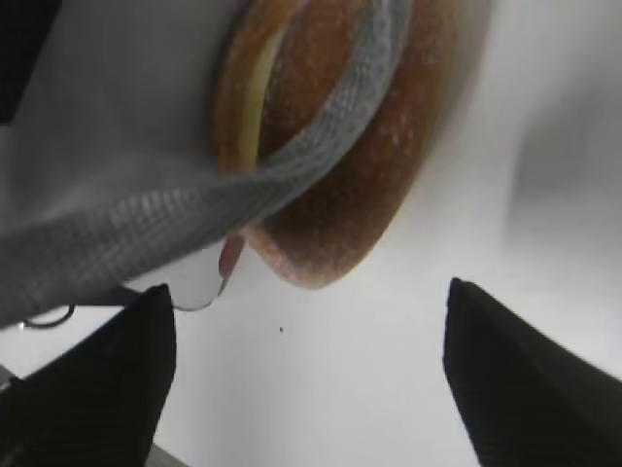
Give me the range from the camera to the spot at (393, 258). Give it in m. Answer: From where the picture was taken, the spot at (393, 258) is about 0.190 metres away.
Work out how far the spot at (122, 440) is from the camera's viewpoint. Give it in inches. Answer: The spot at (122, 440) lies at roughly 3.5 inches from the camera.
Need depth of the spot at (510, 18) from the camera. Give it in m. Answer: The camera is separated from the spot at (510, 18) by 0.155 metres.
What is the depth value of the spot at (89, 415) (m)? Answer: From the lens, the spot at (89, 415) is about 0.077 metres away.
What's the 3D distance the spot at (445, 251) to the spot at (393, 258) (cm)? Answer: The distance of the spot at (445, 251) from the spot at (393, 258) is about 2.2 centimetres.
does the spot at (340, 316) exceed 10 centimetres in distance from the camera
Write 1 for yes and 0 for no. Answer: 1
